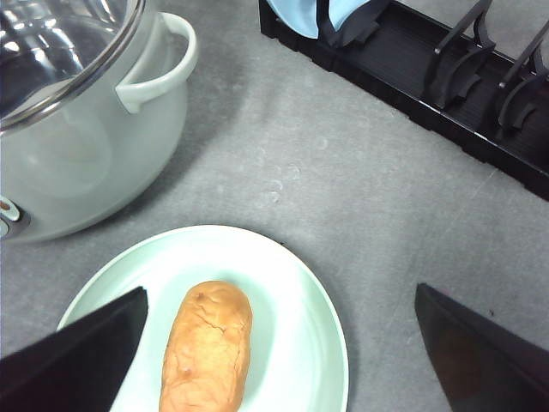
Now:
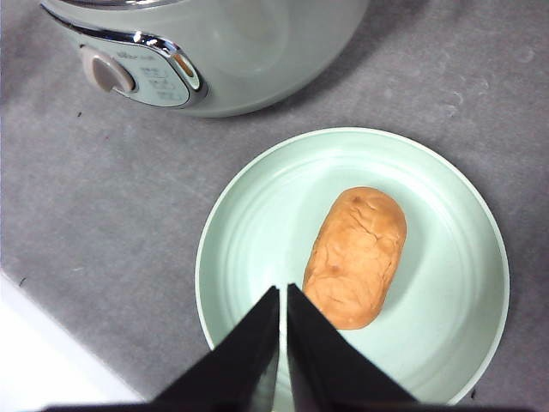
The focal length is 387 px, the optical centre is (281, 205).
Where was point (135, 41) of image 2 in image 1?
out of view
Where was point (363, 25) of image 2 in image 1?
[188, 132]
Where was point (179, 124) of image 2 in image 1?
[8, 253]
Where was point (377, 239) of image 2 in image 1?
[223, 330]
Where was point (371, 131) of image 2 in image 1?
[207, 228]
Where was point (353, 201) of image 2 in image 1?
[197, 298]
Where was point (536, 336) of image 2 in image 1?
[380, 380]
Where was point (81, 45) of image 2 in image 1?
out of view
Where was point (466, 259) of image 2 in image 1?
[310, 325]
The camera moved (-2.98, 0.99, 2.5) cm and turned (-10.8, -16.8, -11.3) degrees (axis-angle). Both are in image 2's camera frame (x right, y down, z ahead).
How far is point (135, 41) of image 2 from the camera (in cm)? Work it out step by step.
In image 1: out of view, so can't triangulate
Depth by eye ≈ 22.9 cm
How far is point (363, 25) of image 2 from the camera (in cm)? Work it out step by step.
In image 1: (188, 132)
Lens distortion: small
Corrected for the turn = (188, 132) rotated by (10.8, 16.8, 11.3) degrees = (325, 49)
Disparity in x = 325 − 363 = -38 px
Pixels from centre = 325 − 281 = 44 px
Depth = (focal length × move right − pixels from centre × move ahead) / disparity = (387 × (-2.98) − 44 × 2.5) / (-38) = (-1153.26 − 110) / (-38) = -1263.26 / (-38) = 33.2 cm
